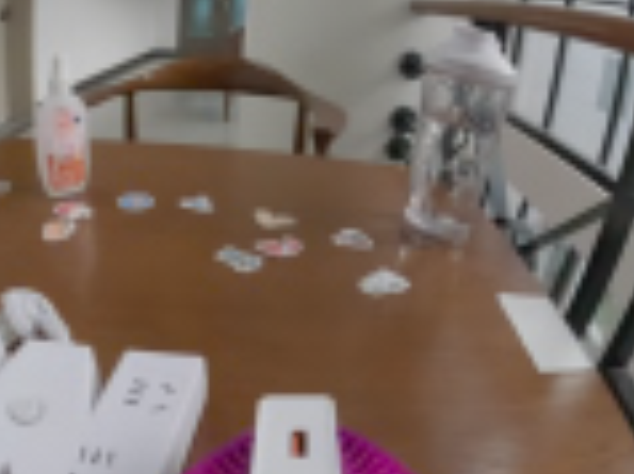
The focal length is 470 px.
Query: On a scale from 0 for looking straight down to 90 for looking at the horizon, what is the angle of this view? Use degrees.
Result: 63°
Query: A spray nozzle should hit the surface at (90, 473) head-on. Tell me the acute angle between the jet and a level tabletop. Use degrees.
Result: 89°
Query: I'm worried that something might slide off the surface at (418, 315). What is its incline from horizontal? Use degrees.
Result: 0°
